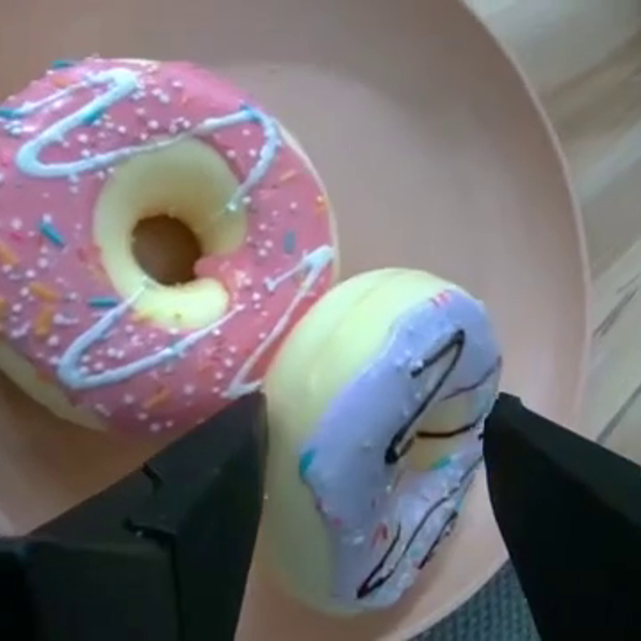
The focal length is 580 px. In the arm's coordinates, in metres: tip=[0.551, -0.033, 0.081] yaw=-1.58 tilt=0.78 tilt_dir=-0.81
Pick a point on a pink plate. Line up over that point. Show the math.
Pink plate: at (524, 214)
Where the gripper would land: (385, 427)
Error right in the picture ≈ 0.091 m
Error up in the picture ≈ 0.071 m
Picture right, in the arm's axes = (cos(yaw), sin(yaw)) = (cos(-1.58), sin(-1.58)) = (-0.009, -1.000)
Picture up, in the arm's axes = (-sin(yaw), cos(yaw)) = (1.000, -0.009)
Move = error right × picture right + error up × picture up = 0.091 × (-0.009, -1.000) + 0.071 × (1.000, -0.009) = (0.070, -0.092) m
Target = tip + move = (0.551, -0.033) + (0.070, -0.092) = (0.621, -0.125) m
Distance to move = √(0.070² + (-0.092)²) = 0.116 m
Lined up already (within 0.02 m)? 0.116 ≥ 0.02, so no
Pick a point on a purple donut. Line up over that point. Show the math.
Purple donut: at (389, 454)
Where the gripper would land: (385, 427)
Error right in the picture ≈ 0.002 m
Error up in the picture ≈ -0.006 m
Picture right, in the arm's axes = (cos(yaw), sin(yaw)) = (cos(-1.58), sin(-1.58)) = (-0.009, -1.000)
Picture up, in the arm's axes = (-sin(yaw), cos(yaw)) = (1.000, -0.009)
Move = error right × picture right + error up × picture up = 0.002 × (-0.009, -1.000) + (-0.006) × (1.000, -0.009) = (-0.006, -0.002) m
Target = tip + move = (0.551, -0.033) + (-0.006, -0.002) = (0.545, -0.035) m
Distance to move = √((-0.006)² + (-0.002)²) = 0.006 m
Lined up already (within 0.02 m)? 0.006 < 0.02, so yes
